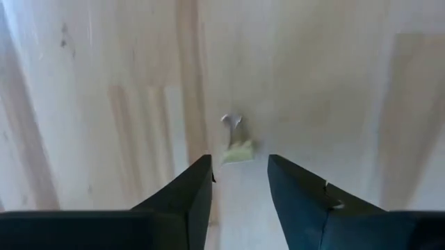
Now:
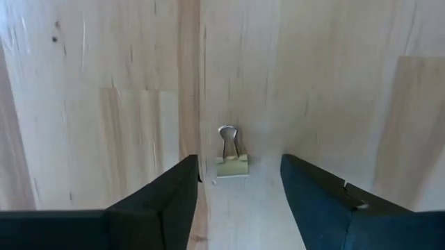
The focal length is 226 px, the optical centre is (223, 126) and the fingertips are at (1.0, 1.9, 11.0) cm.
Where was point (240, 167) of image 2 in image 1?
[244, 153]
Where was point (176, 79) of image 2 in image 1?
[179, 73]
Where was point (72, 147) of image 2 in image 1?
[87, 143]
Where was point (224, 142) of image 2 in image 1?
[228, 130]
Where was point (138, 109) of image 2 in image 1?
[145, 104]
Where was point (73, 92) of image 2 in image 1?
[84, 91]
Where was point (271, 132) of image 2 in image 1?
[271, 118]
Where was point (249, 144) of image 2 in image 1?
[252, 131]
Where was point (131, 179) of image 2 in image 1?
[144, 171]
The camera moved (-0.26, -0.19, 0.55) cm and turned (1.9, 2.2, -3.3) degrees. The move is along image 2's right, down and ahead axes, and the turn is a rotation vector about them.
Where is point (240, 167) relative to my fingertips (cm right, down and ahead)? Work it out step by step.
Match in image 1: (244, 153)
Lens distortion: small
With the camera's turn undone = (244, 153) rotated by (-1.9, -2.2, 3.3) degrees = (234, 161)
Shift in x = 234 - 240 = -6 px, too small to triangulate
Estimated depth ≈ 11.5 cm
Right of the camera = (x - centre x) * depth / focal length = (240 - 223) * 11.5 / 226 = 0.9 cm
Down from the camera = (y - centre y) * depth / focal length = (167 - 126) * 11.5 / 226 = 2.1 cm
Offset = (right, down, depth) - fingertips = (0.9, 2.1, 11.5) - (1.0, 1.9, 11.0) = (-0.1, 0.2, 0.5) cm
Between the fingers? yes
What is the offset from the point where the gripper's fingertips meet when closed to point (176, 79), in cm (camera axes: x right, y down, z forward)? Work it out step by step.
Match in image 1: (179, 73)
Lens distortion: small
With the camera's turn undone = (179, 73) rotated by (-1.9, -2.2, 3.3) degrees = (173, 78)
Shift in x = 173 - 176 = -3 px, too small to triangulate
Estimated depth ≈ 10.8 cm
Right of the camera = (x - centre x) * depth / focal length = (176 - 223) * 10.8 / 226 = -2.2 cm
Down from the camera = (y - centre y) * depth / focal length = (79 - 126) * 10.8 / 226 = -2.2 cm
Offset = (right, down, depth) - fingertips = (-2.2, -2.2, 10.8) - (1.0, 1.9, 11.0) = (-3.2, -4.1, -0.2) cm
Between the fingers? no
